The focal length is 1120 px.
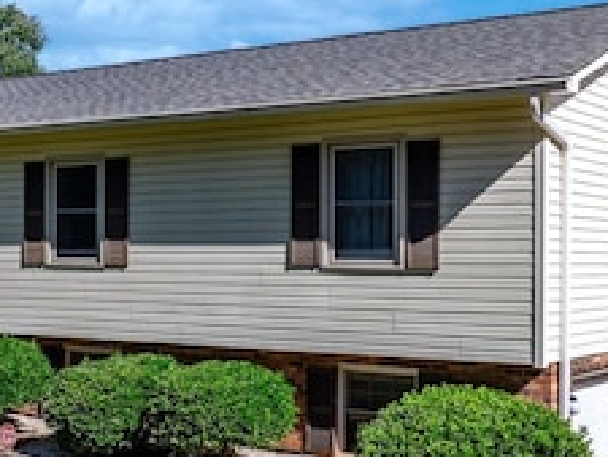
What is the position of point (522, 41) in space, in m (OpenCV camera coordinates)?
(2.44, -2.13, 13.65)

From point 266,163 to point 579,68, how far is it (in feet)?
11.7

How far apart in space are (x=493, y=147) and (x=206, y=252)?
11.9ft

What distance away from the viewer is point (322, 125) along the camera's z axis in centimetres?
1291

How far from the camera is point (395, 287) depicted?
12.5 m

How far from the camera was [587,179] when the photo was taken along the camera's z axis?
13.0 meters

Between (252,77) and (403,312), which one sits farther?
(252,77)

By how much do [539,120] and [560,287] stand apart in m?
1.76

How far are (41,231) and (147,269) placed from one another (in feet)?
6.19

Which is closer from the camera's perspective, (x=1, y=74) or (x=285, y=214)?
(x=285, y=214)

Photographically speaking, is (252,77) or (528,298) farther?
(252,77)

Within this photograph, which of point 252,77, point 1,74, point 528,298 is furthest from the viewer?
point 1,74

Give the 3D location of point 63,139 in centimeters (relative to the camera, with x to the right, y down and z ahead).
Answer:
(-321, -121, 1483)

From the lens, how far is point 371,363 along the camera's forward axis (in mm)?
13047

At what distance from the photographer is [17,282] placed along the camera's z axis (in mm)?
15239

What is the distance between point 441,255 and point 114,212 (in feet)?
14.6

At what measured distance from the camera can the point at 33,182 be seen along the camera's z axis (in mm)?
15173

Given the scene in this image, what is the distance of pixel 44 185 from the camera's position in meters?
15.1

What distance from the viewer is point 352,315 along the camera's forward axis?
1274 centimetres

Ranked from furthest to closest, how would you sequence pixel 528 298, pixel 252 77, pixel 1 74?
pixel 1 74 → pixel 252 77 → pixel 528 298

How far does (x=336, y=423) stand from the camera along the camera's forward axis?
43.8ft

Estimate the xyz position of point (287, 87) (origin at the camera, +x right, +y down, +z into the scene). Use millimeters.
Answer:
(-210, -1652, 13450)

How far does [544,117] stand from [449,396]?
9.79 feet
